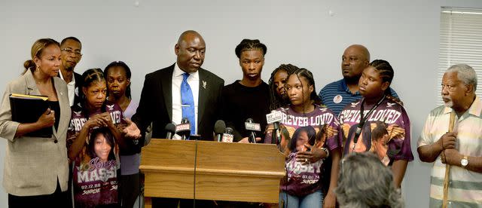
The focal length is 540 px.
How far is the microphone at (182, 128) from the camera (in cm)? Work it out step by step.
Edge pixels: (183, 117), (183, 140)
Real size across the view: about 14.6 cm
Size in pixels = 140 - 117 = 23 px
Distance = focal length * real size / size in pixels = 540 * 14.6 / 23 = 342.8 cm
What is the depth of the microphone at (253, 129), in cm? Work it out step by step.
Edge pixels: (249, 118), (255, 143)
Real size across the view: about 17.7 cm
Size in pixels = sqrt((255 - 249)^2 + (143 - 118)^2) = 26 px
Distance = focal length * real size / size in pixels = 540 * 17.7 / 26 = 367.6 cm
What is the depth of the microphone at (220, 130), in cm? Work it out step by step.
Edge pixels: (222, 119), (217, 141)
Real size across the view: about 14.8 cm
Size in pixels = sqrt((222 - 217)^2 + (141 - 119)^2) = 23 px
Distance = focal length * real size / size in pixels = 540 * 14.8 / 23 = 347.5 cm
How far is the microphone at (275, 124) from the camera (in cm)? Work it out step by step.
Edge pixels: (274, 110), (272, 143)
Real size across the view: about 24.6 cm
Size in pixels = sqrt((274 - 272)^2 + (143 - 110)^2) = 33 px
Distance = focal length * real size / size in pixels = 540 * 24.6 / 33 = 402.5 cm
